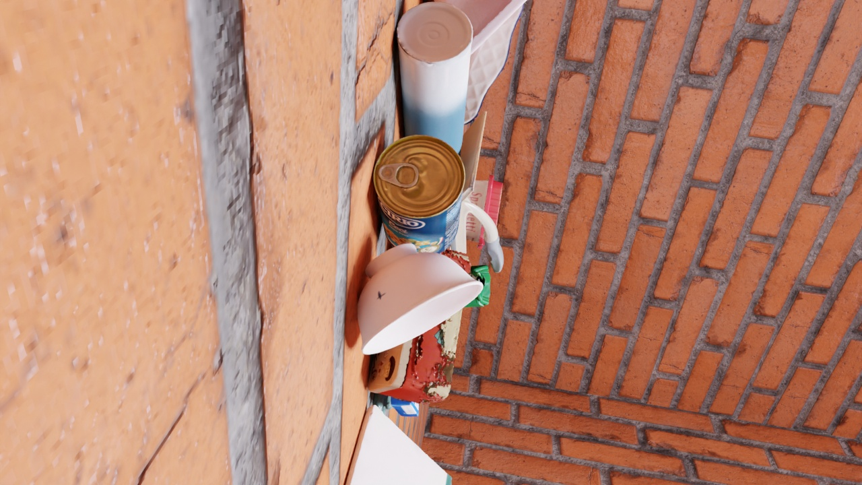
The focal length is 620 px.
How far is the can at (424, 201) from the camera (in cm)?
55.6
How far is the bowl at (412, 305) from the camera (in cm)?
53.7
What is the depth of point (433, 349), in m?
0.645
